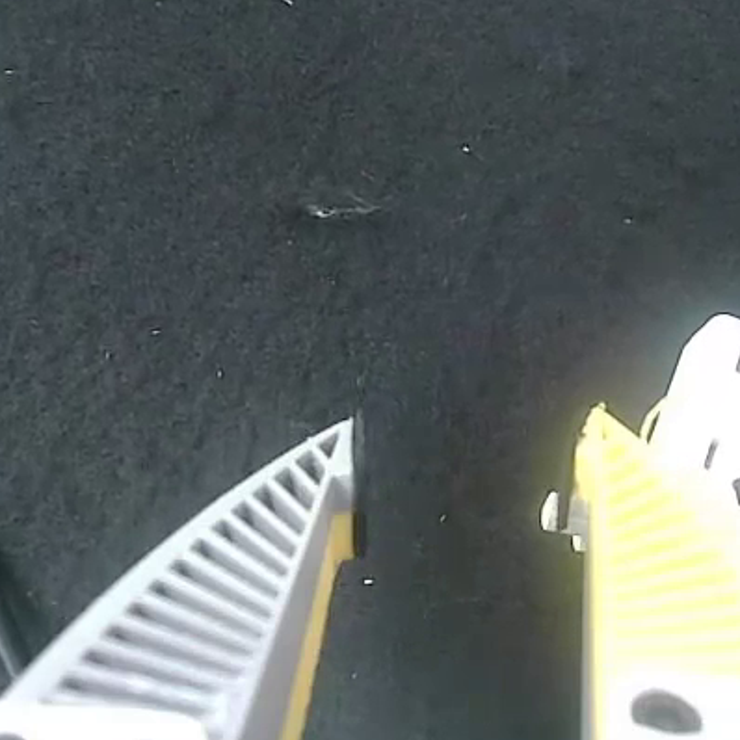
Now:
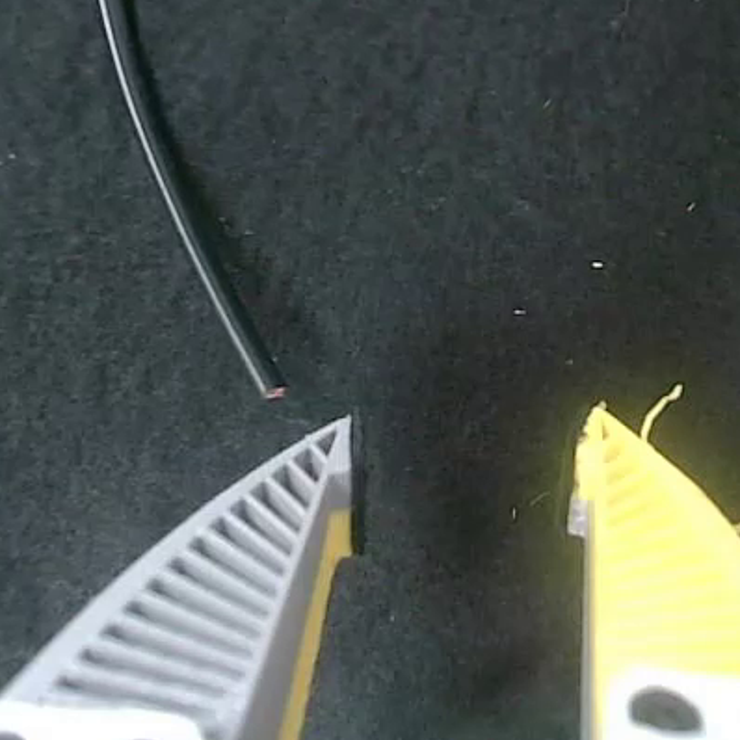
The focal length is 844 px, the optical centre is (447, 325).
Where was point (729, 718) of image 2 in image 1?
on the gripper
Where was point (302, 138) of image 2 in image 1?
[106, 511]
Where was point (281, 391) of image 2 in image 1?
out of view
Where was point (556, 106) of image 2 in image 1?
hidden
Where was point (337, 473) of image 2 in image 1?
on the gripper
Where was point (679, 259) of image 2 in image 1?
[442, 564]
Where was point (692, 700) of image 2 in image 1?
on the gripper
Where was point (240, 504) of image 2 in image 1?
on the gripper
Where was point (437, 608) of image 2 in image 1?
out of view
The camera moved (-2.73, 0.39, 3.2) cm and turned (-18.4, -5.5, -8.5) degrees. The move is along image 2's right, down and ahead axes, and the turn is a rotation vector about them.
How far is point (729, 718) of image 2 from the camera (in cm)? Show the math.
In image 1: it moves with the camera, so can't triangulate
Estimated depth ≈ 7.5 cm
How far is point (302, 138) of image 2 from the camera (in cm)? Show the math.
In image 1: (106, 511)
Lens distortion: small
Without the rotation = (106, 511) rotated by (18.4, 5.5, 8.5) degrees = (197, 192)
Disparity in x = 197 - 302 = -105 px
Pixels from centre = 197 - 447 = -250 px
Depth = (focal length × move right - pixels from centre × move ahead) / disparity = (844 × (-2.73) - (-250) × 3.2) / (-105) = (-2304.12 - (-800)) / (-105) = -1504.12 / (-105) = 14.3 cm
